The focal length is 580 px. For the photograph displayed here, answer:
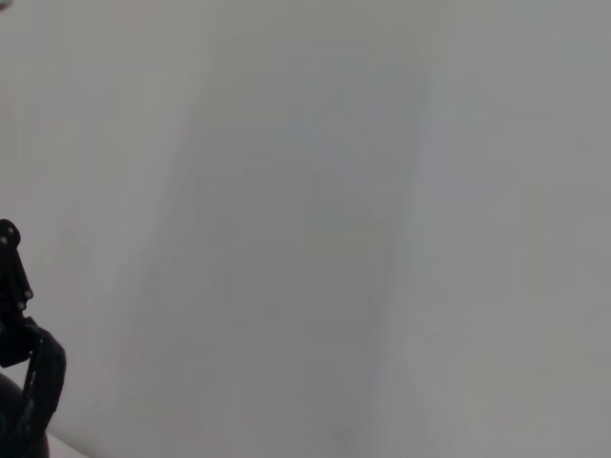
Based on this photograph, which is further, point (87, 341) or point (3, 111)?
point (3, 111)

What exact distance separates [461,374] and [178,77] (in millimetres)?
362

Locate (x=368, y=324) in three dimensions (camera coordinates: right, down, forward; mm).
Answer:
(43, 72, 442)

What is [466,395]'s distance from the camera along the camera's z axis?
406 millimetres

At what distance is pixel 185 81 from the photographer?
540 mm

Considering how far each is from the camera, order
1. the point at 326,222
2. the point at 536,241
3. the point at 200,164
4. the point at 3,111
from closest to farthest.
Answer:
the point at 536,241 → the point at 326,222 → the point at 200,164 → the point at 3,111

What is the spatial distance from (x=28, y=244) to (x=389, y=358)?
426 millimetres

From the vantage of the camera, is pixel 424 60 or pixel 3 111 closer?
pixel 424 60

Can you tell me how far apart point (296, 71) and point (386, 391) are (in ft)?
0.878

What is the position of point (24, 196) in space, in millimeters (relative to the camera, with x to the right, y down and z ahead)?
(-316, -38, 642)

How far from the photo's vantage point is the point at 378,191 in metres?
0.445

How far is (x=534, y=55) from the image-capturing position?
1.318ft

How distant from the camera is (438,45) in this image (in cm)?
43.1

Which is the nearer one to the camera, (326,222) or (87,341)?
(326,222)

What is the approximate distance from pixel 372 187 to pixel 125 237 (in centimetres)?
26.0

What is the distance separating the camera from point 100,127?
590 millimetres

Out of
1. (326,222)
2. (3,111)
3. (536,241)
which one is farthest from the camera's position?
(3,111)

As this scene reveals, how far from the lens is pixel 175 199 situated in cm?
53.8

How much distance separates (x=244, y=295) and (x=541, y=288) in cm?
23.6

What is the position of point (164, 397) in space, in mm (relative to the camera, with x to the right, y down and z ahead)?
(-134, 152, 528)

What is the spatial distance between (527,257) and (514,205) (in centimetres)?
3.6

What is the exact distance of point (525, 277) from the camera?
1.296 feet

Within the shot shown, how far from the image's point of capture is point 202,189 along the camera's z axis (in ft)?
1.717
